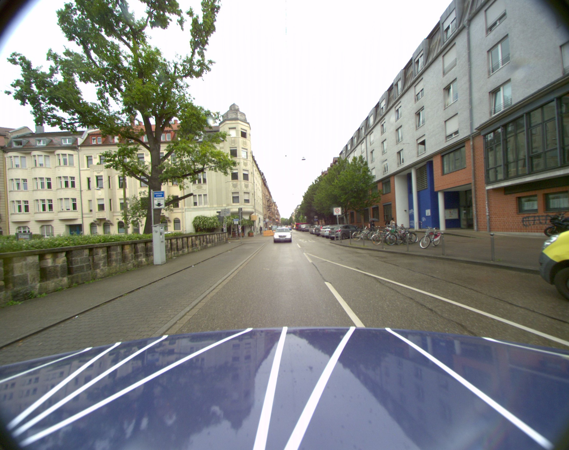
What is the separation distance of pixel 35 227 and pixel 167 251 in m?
41.2

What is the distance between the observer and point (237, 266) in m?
8.58

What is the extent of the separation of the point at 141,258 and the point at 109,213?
106ft

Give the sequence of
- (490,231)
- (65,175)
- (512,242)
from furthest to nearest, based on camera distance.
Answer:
(65,175)
(490,231)
(512,242)

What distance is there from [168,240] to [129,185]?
1182 inches

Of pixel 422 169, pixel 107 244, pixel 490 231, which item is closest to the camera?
pixel 107 244

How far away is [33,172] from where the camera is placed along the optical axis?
1266 inches

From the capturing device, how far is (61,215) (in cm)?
3192

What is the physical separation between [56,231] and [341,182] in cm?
4581

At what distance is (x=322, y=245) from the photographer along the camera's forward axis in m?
17.0

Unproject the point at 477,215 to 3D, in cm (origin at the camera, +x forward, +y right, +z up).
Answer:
(1458, 1401, 84)

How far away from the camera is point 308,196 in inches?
2058

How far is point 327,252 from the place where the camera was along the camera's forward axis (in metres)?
12.5

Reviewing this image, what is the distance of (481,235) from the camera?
1380 centimetres

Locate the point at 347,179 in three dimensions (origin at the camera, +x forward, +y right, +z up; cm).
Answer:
(2614, 809, 619)

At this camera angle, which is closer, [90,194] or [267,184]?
[90,194]

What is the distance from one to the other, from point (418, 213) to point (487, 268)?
17.2 meters

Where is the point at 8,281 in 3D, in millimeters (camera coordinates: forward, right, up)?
(4263, -5910, -1149)

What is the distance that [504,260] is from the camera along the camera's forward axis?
733 cm

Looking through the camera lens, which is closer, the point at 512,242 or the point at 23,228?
the point at 512,242

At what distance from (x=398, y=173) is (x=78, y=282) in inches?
1107

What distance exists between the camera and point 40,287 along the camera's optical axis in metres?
4.87

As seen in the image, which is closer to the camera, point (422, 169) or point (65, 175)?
point (422, 169)
